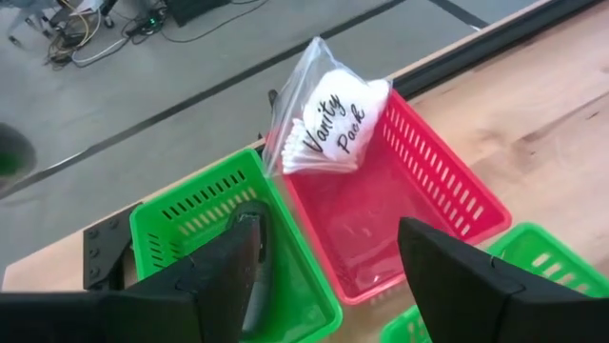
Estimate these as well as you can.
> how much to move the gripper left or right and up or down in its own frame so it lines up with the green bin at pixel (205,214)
To line the gripper up with the green bin at pixel (205,214) in its own frame, it should move 10.0 cm to the left and 7.0 cm down.
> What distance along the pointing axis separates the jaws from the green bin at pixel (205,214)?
The green bin at pixel (205,214) is 14.5 cm ahead.
